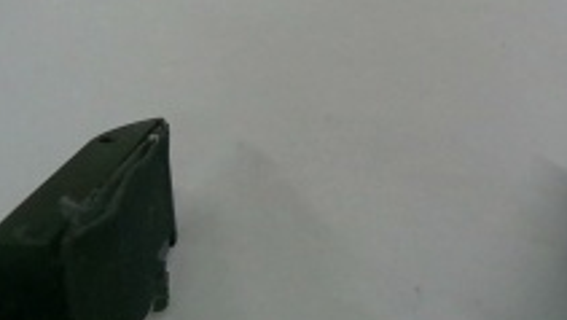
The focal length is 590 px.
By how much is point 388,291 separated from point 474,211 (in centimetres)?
2.4

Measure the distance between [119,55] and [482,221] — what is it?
87 mm

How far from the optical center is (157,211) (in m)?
0.089

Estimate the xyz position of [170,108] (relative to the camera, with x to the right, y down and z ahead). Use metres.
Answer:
(-0.024, -0.011, 0.128)

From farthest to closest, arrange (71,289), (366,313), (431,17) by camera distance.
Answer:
1. (431,17)
2. (366,313)
3. (71,289)

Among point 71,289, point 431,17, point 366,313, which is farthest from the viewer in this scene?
point 431,17

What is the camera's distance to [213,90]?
13.0 centimetres

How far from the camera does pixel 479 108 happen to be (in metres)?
0.125

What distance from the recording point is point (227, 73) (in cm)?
13.1

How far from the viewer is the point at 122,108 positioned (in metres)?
0.129

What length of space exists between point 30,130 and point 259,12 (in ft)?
0.183

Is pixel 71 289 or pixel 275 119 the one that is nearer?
pixel 71 289

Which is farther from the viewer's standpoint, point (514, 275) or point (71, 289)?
point (514, 275)

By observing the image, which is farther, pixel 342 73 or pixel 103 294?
pixel 342 73

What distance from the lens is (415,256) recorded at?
11.3cm

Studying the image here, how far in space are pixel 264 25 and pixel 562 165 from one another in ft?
0.241

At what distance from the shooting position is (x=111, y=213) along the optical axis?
0.071 meters

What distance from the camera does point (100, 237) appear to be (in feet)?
0.227

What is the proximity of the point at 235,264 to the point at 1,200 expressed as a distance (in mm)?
48

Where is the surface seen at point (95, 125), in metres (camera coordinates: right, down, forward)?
(-0.039, -0.008, 0.128)

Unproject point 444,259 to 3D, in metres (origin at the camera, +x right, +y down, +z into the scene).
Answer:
(0.031, 0.019, 0.112)

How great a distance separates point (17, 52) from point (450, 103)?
0.098m

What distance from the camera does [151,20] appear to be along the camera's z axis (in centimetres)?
13.8
